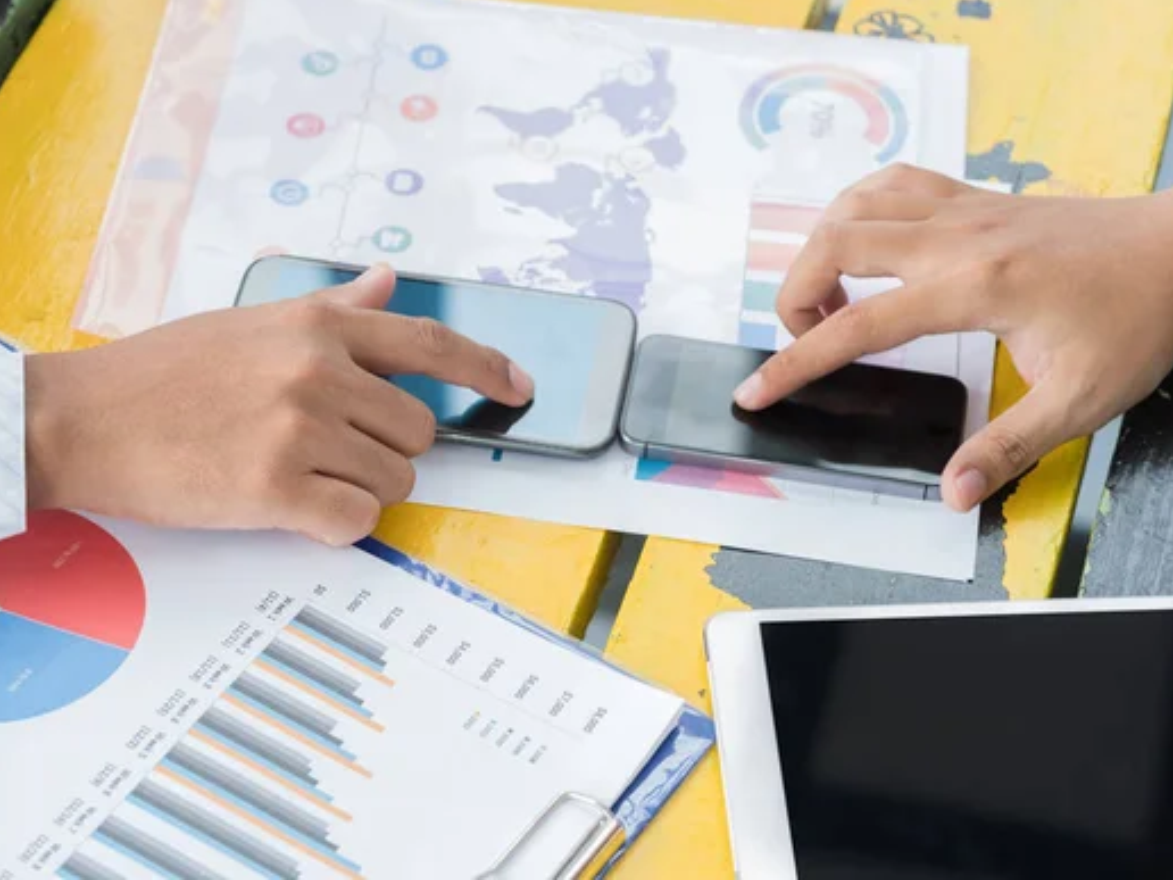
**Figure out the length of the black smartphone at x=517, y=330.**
136 mm.

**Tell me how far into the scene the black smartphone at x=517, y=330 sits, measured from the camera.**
848 mm.

